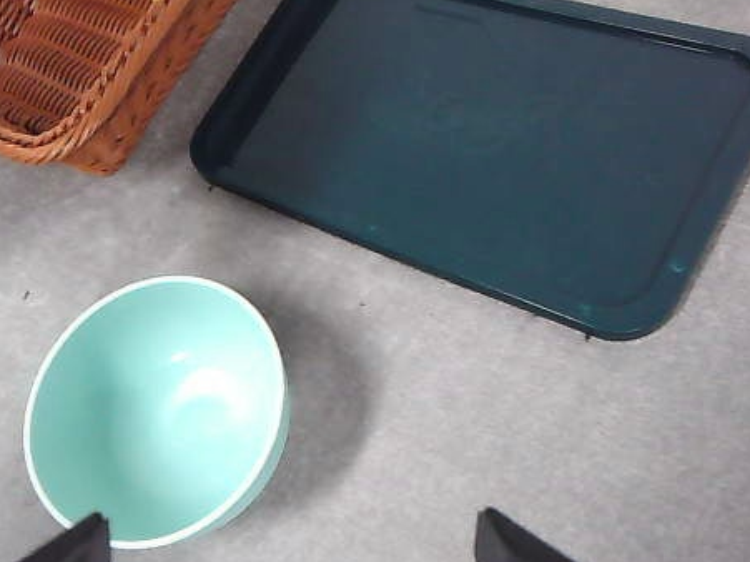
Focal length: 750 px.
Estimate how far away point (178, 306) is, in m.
0.347
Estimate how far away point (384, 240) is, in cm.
36.7
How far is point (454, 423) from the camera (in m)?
0.330
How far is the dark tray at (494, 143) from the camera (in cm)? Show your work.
Real size: about 26.9 cm
Edges: (265, 27), (730, 209)
Apparent size = sqrt((730 - 265)^2 + (209 - 27)^2) = 499 px
Depth = focal length * real size / apparent size = 750 * 26.9 / 499 = 40.4 cm
